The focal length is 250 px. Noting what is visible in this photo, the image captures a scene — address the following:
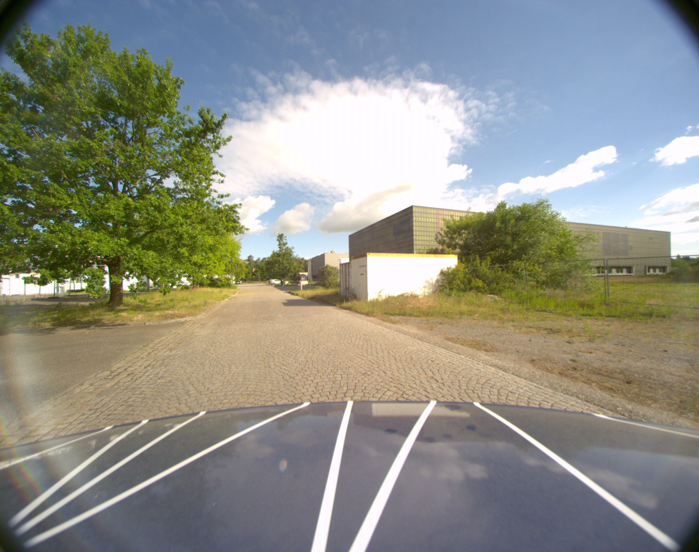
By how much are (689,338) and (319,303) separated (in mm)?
14516

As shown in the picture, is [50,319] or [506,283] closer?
[50,319]

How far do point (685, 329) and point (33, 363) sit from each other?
16.0 metres

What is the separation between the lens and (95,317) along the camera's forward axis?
9.72 m

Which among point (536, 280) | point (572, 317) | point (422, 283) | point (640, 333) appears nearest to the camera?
point (640, 333)

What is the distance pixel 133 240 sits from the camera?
882 cm

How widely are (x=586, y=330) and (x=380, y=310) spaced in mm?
6430

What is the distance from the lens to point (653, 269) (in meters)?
52.7

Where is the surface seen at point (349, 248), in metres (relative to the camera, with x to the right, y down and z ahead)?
(-0.29, -6.32, 52.09)

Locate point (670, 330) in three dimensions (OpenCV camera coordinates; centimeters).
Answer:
(862, 140, 662)

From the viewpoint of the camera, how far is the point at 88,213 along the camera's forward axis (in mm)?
7673

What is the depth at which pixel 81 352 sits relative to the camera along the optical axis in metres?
5.88

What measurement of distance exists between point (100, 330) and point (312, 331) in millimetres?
7576

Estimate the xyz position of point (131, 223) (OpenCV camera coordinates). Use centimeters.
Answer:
(-743, -187, 832)

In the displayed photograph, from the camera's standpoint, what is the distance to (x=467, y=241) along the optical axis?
19.3 m

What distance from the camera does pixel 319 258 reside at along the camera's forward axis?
258 ft

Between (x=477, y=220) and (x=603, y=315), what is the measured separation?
1328 centimetres

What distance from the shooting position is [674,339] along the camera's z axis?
19.0 feet

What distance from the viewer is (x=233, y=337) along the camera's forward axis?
737cm

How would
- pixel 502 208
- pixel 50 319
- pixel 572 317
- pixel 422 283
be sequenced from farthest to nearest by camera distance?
pixel 502 208 → pixel 422 283 → pixel 50 319 → pixel 572 317

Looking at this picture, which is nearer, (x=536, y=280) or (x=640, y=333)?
(x=640, y=333)

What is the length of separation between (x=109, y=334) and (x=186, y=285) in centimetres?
287

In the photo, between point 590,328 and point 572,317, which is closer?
point 590,328
